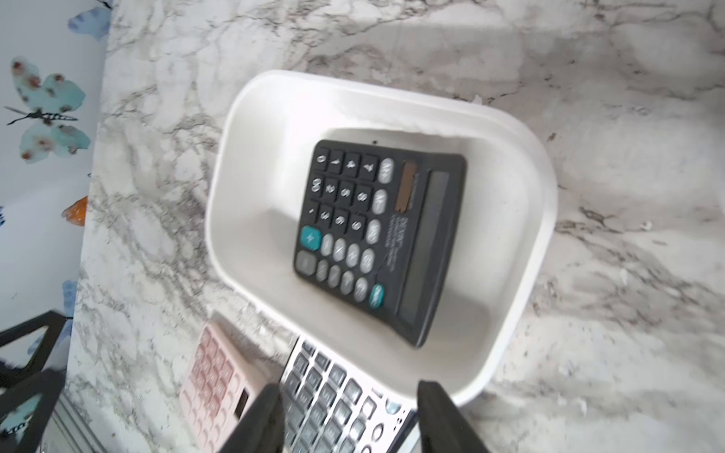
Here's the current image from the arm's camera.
**Can you see whether the point at column 148, row 358 or the point at column 511, row 245 is farther from the camera? Reply in plain English.**
The point at column 148, row 358 is further.

**The point at column 166, row 361 or the point at column 609, row 386: which one is nearer the camera? Reply in plain English.**
The point at column 609, row 386 is nearer the lens.

**between the point at column 392, row 433 and the point at column 194, row 384 which is further from camera
Reply in plain English.**
Farther: the point at column 194, row 384

**What's the 3D distance the point at column 166, row 361 to the point at column 392, row 433? Reply in plain English.**
They're about 329 mm apart.

**Let me know the depth of the point at column 158, row 335. Reply in plain English.**
The point at column 158, row 335 sits about 401 mm away.

**For the log: distance between the point at column 194, row 384 and the point at column 609, row 386? Reply in plain English.**
About 378 mm.

